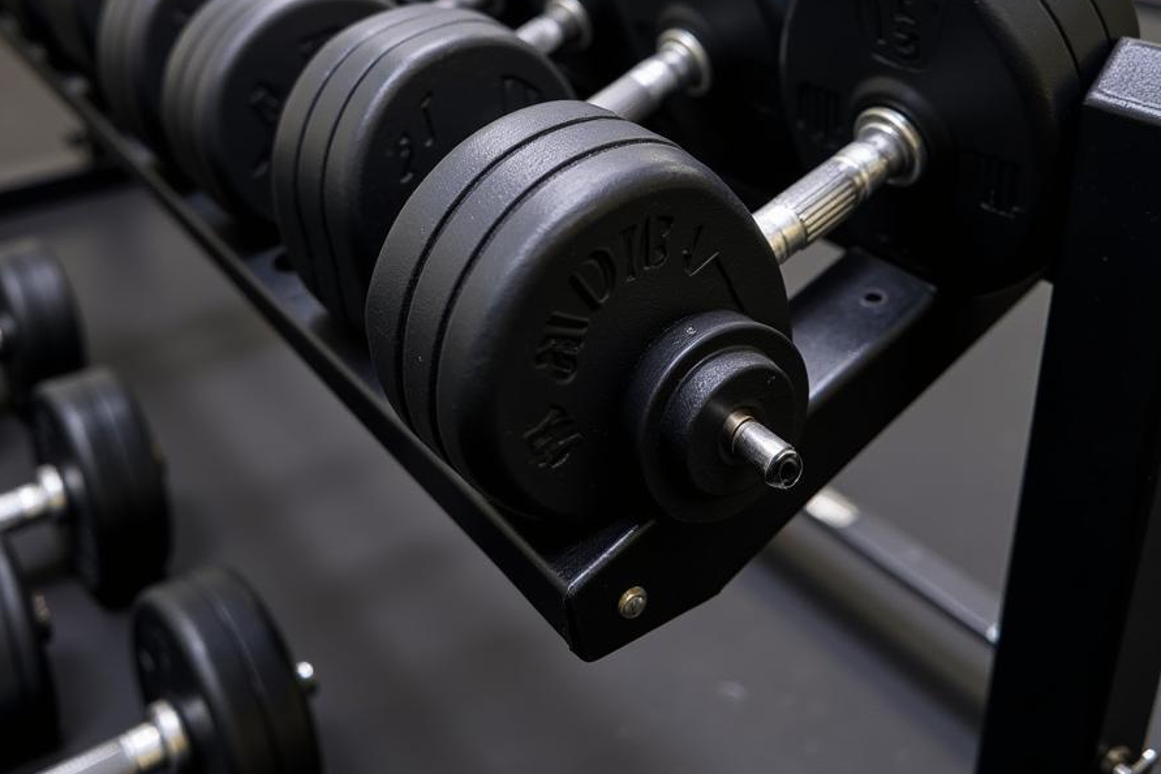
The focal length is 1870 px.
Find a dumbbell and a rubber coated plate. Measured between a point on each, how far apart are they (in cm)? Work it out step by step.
Dumbbell: at (670, 270), depth ≈ 74.7 cm
Rubber coated plate: at (563, 299), depth ≈ 73.1 cm
Offset in the image plane ≈ 4.4 cm
Depth offset = 74.7 - 73.1 = 1.6 cm
Total distance = √(offset in the image plane² + depth offset²) = √(4.4² + 1.6²) = 4.7 cm
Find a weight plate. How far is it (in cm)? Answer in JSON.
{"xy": [947, 86], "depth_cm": 83.2}
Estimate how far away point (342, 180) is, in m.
0.880
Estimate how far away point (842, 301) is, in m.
0.895
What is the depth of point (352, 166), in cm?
87.6
